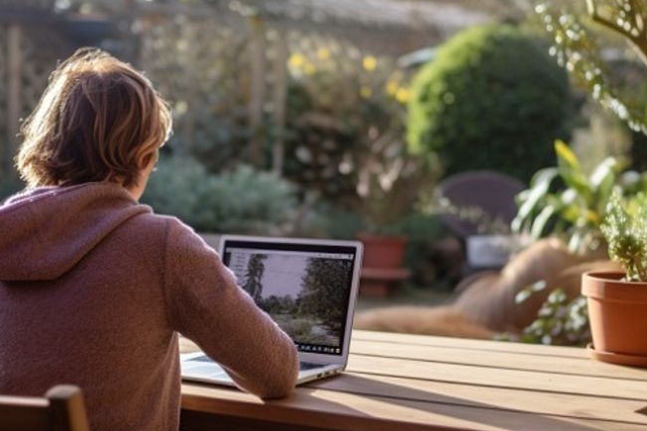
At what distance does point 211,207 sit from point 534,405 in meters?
6.65

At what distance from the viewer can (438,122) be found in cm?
982

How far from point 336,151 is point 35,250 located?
8.80 m

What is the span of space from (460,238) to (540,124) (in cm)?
238

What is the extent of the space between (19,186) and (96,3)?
1.61 meters

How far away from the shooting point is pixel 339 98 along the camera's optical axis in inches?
412

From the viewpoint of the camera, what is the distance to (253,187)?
856 centimetres

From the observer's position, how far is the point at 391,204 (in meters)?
8.29

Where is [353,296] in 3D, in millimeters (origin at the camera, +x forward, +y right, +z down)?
(2041, 55, 150)

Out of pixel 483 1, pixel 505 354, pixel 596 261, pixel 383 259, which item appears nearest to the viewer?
pixel 505 354

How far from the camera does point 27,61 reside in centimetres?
859

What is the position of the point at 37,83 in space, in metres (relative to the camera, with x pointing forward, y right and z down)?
(8.66, -2.25, -1.04)

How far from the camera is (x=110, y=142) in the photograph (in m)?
1.75

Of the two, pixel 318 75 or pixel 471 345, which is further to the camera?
pixel 318 75

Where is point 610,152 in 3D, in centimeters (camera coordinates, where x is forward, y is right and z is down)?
(857, 223, -49)

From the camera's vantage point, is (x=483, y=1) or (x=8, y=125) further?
(x=483, y=1)

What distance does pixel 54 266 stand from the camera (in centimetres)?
167

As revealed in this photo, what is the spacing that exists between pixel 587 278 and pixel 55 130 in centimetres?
106

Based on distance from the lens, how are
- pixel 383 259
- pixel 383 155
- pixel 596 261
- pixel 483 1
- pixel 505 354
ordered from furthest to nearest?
pixel 483 1
pixel 383 155
pixel 383 259
pixel 596 261
pixel 505 354

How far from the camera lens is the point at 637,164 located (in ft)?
29.1

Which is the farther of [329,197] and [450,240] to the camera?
[329,197]

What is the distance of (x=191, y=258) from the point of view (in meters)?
1.68

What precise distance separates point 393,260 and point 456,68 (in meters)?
2.46
